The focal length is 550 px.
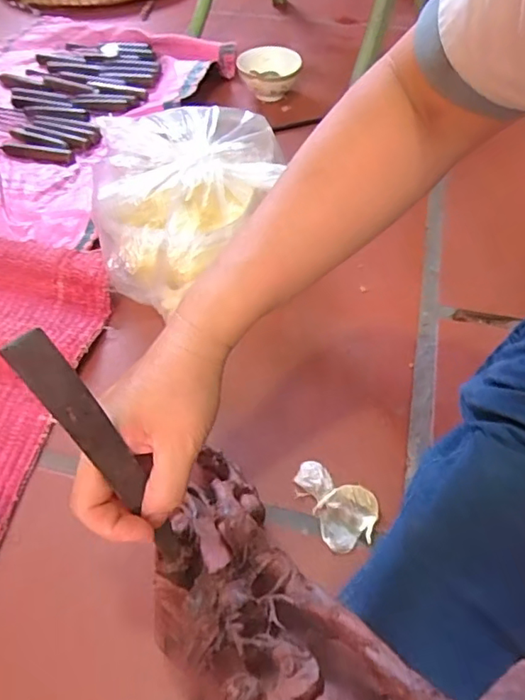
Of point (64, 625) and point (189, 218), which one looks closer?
point (64, 625)

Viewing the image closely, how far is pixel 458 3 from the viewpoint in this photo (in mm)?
250

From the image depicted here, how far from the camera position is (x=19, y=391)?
1.836 feet

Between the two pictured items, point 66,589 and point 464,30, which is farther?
point 66,589

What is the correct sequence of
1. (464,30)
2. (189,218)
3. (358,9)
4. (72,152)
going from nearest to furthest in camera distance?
1. (464,30)
2. (189,218)
3. (72,152)
4. (358,9)

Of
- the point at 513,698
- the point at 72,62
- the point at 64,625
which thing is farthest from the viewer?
the point at 72,62

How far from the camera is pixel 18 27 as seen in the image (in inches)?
40.92

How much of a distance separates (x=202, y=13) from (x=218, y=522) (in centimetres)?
90.5

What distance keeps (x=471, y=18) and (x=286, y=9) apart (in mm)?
1033

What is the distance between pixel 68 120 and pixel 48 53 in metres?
0.254

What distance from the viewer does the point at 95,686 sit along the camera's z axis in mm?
429

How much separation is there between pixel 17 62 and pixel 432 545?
3.408ft

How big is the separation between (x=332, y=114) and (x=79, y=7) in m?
1.049

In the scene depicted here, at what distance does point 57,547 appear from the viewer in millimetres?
484

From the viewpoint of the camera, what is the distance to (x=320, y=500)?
1.626 feet

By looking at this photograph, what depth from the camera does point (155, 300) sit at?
601mm

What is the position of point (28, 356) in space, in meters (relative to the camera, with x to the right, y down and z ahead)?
(-0.108, 0.002, 0.255)

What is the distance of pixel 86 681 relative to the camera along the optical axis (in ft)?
1.413

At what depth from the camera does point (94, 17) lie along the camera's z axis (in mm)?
1065

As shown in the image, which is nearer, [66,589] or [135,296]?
[66,589]

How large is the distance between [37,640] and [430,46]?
0.491 metres

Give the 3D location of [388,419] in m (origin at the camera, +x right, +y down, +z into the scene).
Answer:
(0.126, 0.068, 0.559)

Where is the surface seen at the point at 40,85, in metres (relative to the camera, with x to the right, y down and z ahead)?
(-0.383, -0.457, 0.907)
